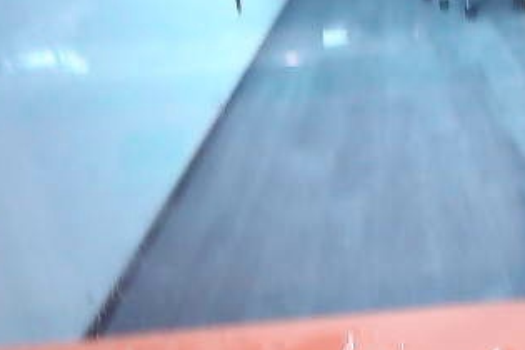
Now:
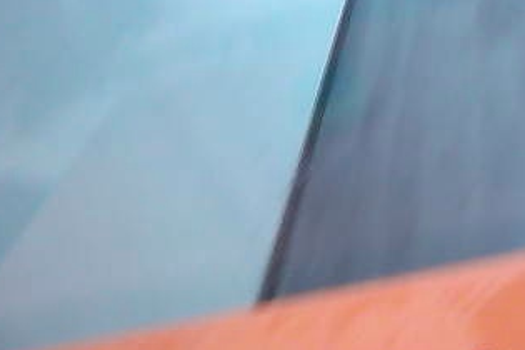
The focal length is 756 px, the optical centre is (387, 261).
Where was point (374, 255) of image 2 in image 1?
out of view
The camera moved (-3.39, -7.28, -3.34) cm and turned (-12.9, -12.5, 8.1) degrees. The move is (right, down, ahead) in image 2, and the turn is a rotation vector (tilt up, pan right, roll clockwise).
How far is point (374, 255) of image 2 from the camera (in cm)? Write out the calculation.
Same point in image 1: out of view, so can't triangulate
Estimated depth: about 175.9 cm
